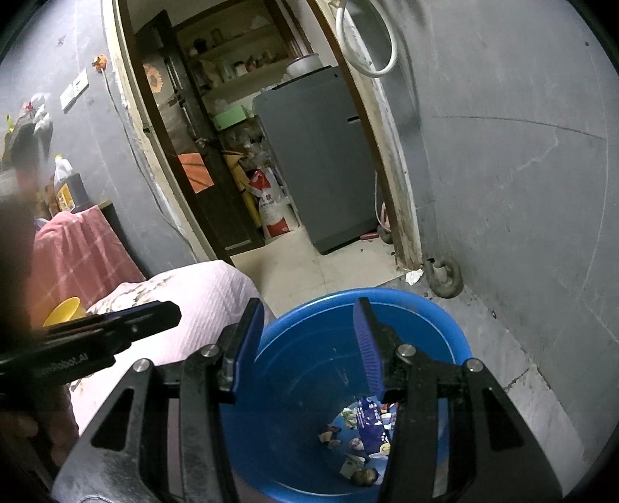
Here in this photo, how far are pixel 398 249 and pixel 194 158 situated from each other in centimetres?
129.6

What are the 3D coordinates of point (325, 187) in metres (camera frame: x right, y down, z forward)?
(0.094, -0.272, 1.077)

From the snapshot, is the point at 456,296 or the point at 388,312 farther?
the point at 456,296

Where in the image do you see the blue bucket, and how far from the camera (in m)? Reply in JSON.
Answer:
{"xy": [457, 344], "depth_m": 0.179}

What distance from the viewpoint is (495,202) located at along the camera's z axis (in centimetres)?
43.1

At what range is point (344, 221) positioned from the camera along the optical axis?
1.17 m

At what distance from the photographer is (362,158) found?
103.8 centimetres

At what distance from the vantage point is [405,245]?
2.806ft

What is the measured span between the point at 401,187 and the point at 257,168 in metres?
1.12

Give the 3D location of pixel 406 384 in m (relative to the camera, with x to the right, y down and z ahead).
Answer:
(0.032, 0.044, 0.061)

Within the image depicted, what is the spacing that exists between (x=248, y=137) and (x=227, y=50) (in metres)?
0.91

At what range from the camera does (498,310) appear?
522mm

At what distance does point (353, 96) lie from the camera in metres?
0.69

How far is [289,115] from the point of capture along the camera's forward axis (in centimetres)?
91.6

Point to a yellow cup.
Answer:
(64, 311)

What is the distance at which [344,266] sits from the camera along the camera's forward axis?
1.10 meters

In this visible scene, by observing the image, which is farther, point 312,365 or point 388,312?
point 312,365

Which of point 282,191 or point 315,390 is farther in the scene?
point 282,191

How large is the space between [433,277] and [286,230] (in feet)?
3.65
